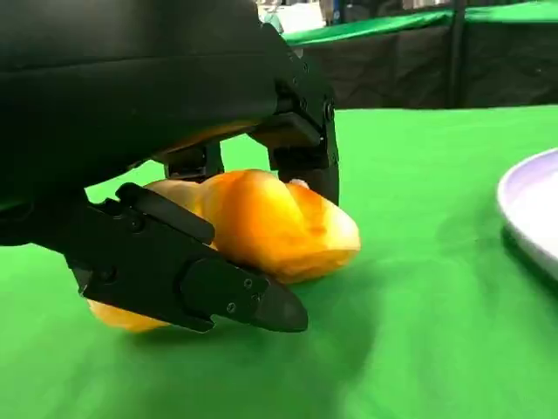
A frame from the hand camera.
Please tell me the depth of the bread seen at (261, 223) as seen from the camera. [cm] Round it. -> 13 cm
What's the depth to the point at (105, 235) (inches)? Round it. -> 3 in
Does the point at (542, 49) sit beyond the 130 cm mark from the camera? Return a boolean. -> false
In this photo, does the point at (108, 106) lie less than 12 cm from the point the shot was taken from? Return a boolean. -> true
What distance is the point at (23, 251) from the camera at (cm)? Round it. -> 28 cm
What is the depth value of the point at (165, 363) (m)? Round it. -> 0.15 m
